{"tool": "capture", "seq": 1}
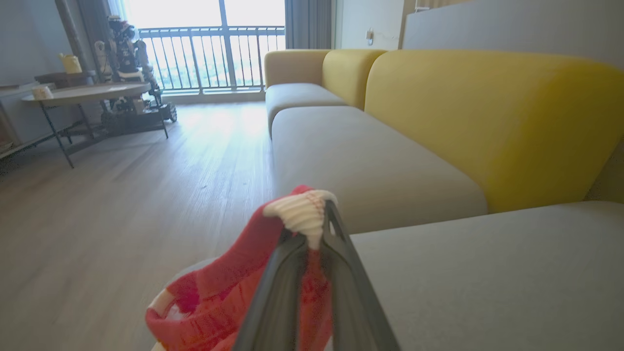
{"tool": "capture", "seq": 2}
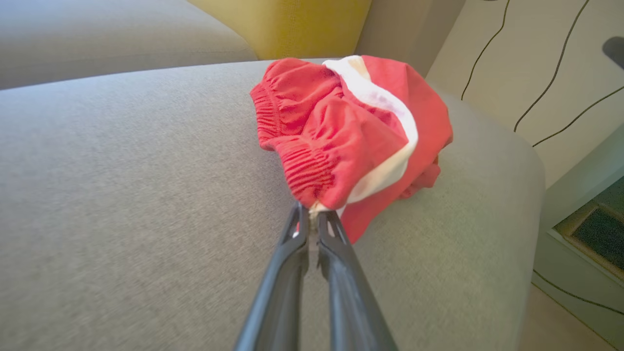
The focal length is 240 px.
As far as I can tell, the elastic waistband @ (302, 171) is 0.10 m from the camera.
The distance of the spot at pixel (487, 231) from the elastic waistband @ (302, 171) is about 0.24 m.
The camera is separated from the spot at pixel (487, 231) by 0.24 m.
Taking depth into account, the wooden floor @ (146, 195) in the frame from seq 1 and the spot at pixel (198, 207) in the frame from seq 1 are 0.36 m apart.
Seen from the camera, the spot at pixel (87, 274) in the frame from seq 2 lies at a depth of 0.11 m.
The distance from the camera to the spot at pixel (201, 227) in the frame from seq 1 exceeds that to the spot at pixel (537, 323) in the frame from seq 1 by 0.79 m.
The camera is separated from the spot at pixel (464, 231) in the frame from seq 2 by 0.23 m.
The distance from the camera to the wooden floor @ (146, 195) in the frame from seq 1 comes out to 1.31 m.
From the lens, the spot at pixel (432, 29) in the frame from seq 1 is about 1.35 m away.
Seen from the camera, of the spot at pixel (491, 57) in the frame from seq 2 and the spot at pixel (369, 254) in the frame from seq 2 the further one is the spot at pixel (491, 57) in the frame from seq 2.
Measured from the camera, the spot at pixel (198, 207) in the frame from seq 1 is 1.21 m away.
